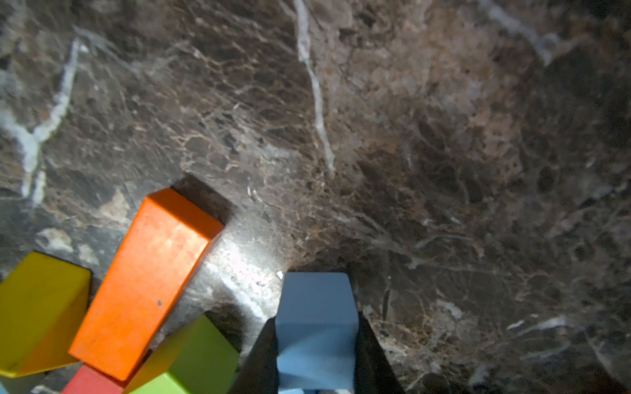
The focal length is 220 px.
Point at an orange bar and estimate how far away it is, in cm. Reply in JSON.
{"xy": [146, 272], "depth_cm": 9.1}
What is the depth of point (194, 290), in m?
0.110
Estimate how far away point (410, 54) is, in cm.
8.1
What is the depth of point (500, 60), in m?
0.080
